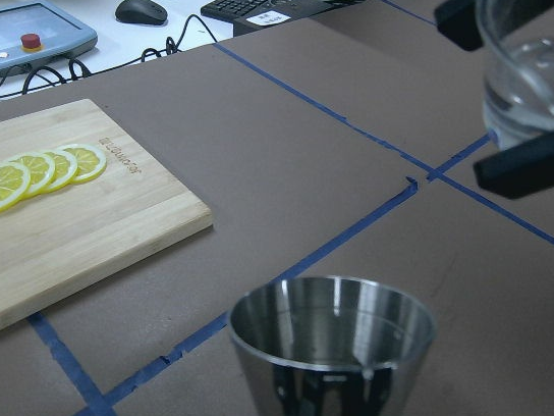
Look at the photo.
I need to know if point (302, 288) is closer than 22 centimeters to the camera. yep
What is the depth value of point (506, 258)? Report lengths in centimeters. 42.4
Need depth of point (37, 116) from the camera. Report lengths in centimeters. 50.4
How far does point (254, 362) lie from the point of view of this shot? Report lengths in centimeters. 10.9
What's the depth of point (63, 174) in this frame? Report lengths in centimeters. 42.5
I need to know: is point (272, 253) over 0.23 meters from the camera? yep
